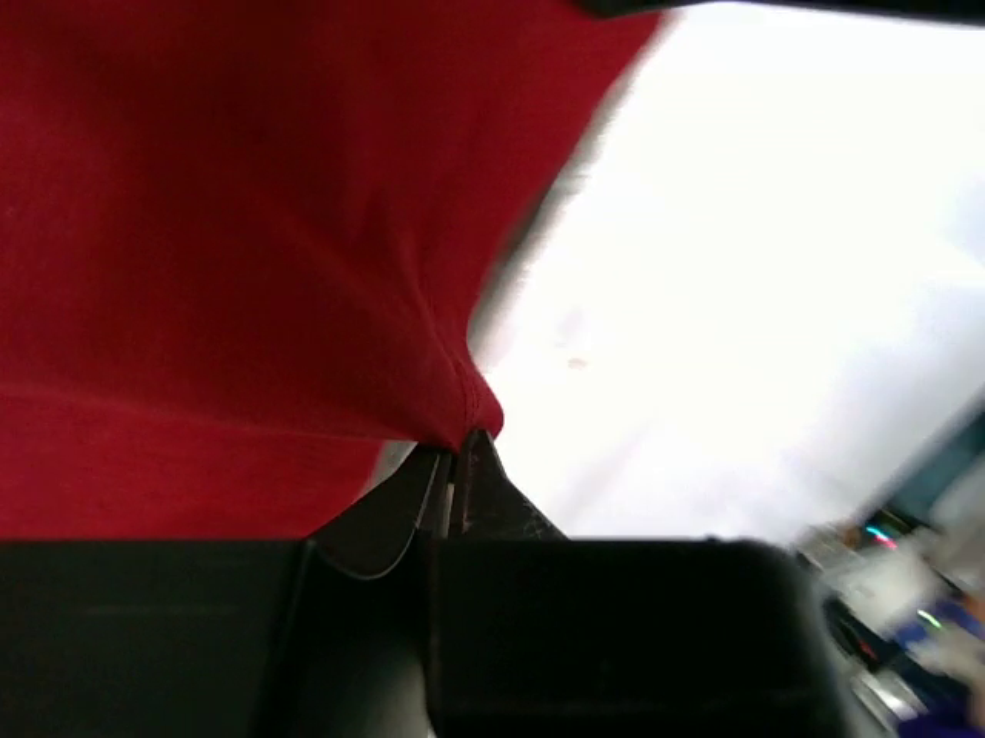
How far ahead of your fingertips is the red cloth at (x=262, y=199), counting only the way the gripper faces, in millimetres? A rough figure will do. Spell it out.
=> Twenty-five millimetres.
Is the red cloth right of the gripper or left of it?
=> Left.
